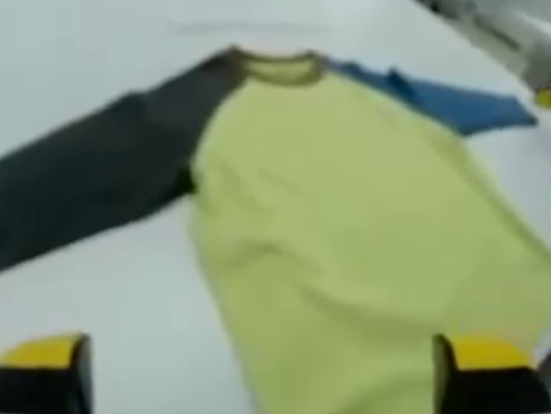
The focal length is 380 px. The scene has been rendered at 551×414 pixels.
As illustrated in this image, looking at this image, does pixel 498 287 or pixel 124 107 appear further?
pixel 124 107

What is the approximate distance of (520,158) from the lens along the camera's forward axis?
1.523 feet

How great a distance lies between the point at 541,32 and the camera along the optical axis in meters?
1.648

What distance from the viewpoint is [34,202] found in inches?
9.72

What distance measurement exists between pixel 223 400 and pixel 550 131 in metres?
0.712

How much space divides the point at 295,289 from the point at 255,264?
0.107ft

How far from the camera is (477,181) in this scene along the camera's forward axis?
39.1cm

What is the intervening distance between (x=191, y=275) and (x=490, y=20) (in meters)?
5.077

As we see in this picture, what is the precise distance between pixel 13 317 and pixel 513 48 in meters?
5.031

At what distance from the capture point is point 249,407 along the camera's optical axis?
0.654ft

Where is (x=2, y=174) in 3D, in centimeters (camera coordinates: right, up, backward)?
(-22.8, 2.3, -25.4)

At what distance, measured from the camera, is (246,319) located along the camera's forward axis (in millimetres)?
234

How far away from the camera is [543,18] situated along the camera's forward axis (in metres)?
3.218

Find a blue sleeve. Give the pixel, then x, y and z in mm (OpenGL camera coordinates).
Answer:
(449, 101), at (262, 153, -504)

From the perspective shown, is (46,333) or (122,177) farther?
(122,177)

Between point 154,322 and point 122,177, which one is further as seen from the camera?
point 122,177

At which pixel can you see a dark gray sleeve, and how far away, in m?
(25, 202), 0.245 m

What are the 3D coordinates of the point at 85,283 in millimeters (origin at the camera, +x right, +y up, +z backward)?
(-125, -53, -223)

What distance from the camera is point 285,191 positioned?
12.17 inches
